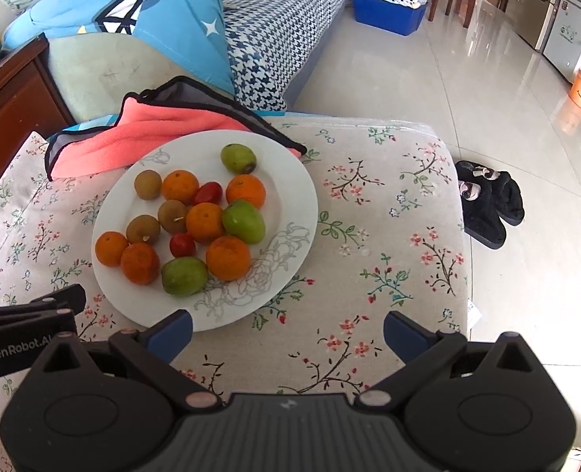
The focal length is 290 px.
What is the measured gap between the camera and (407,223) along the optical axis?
0.243 meters

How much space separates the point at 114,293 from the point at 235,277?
0.102 metres

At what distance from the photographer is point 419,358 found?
7.0cm

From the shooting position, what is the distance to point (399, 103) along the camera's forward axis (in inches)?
34.23

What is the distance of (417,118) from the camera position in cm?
82.5

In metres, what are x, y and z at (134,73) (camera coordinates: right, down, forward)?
(-0.209, -0.221, 0.313)

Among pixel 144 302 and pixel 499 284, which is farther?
pixel 499 284

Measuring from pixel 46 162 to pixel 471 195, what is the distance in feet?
2.596

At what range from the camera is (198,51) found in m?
0.285

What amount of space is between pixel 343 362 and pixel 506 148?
38.77 inches

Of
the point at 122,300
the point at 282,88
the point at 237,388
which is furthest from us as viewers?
the point at 282,88

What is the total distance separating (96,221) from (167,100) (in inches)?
6.52

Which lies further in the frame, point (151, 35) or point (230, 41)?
point (230, 41)

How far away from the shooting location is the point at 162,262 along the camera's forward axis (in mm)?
221

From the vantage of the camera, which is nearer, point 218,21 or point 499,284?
point 218,21

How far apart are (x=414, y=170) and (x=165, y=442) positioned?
0.959 feet

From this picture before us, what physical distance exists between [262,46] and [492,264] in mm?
657

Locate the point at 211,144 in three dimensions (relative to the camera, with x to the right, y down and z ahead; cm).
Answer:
(-7.9, -9.3, 28.1)

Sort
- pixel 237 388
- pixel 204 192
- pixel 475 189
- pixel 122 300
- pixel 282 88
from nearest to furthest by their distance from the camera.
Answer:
pixel 237 388
pixel 122 300
pixel 204 192
pixel 282 88
pixel 475 189

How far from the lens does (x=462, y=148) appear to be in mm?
753

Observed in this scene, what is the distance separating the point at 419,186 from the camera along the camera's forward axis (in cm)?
26.1

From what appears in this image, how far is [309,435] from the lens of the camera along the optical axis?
1.78 inches

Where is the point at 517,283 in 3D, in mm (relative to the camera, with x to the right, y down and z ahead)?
(533, 108, 535)
